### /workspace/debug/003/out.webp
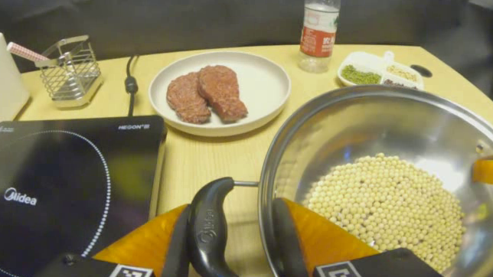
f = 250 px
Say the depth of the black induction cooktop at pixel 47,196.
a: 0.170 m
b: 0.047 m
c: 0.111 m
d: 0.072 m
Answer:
a
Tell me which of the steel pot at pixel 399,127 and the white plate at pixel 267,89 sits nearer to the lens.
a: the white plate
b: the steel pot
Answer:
b
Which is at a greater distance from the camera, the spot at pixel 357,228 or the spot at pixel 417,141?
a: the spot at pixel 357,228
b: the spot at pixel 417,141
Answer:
b
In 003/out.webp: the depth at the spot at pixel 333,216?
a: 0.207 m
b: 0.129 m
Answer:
a
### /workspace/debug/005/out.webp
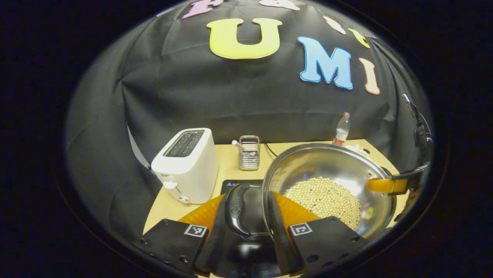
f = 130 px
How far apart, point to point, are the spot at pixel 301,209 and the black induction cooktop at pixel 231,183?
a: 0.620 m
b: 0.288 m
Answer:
b
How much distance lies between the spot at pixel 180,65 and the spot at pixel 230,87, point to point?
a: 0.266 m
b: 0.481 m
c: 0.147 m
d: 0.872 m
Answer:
a
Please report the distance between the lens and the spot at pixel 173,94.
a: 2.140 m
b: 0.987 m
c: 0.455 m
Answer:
c
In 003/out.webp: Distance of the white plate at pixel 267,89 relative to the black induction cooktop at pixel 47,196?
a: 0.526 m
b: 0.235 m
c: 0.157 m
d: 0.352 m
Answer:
d
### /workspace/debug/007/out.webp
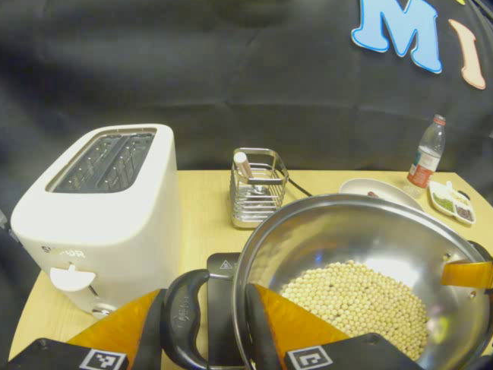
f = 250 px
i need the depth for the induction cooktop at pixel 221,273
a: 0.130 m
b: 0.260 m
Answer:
b
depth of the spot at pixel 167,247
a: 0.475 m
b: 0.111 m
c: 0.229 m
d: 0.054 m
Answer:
c
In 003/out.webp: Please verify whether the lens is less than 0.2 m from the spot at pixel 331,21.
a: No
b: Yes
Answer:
a
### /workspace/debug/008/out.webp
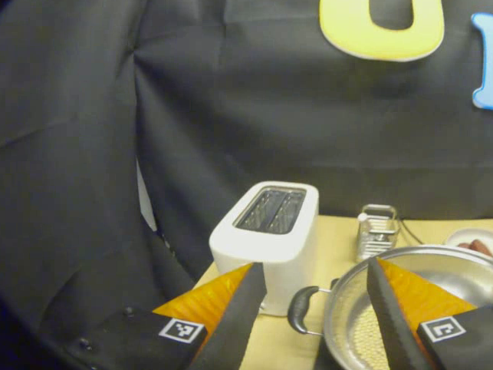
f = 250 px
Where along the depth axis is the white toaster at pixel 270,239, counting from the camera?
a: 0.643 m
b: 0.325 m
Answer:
b
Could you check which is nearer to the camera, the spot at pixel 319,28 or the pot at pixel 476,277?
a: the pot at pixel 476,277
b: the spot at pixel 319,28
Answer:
a
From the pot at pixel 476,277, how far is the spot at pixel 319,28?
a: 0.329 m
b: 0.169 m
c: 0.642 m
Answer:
c
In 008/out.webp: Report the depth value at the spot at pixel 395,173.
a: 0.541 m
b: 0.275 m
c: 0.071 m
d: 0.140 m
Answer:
a
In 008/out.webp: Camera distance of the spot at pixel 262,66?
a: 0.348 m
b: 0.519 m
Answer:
b
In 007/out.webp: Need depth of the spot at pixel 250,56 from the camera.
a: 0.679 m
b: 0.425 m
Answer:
b
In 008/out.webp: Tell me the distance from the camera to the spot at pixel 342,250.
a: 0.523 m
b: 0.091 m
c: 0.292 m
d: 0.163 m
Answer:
a
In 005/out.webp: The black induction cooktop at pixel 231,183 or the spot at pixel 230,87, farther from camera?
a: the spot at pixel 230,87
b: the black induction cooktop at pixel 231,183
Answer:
a
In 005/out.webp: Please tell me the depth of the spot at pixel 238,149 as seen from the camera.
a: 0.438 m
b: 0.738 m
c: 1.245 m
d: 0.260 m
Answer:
a
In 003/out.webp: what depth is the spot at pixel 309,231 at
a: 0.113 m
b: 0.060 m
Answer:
a
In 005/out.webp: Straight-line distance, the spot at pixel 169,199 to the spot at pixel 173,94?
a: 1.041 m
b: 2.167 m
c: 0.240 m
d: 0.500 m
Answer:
d
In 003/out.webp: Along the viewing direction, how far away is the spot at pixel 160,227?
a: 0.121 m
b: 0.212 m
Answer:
a
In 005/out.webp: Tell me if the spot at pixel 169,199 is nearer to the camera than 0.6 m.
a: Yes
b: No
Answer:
a
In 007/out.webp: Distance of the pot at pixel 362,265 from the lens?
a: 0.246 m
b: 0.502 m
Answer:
a
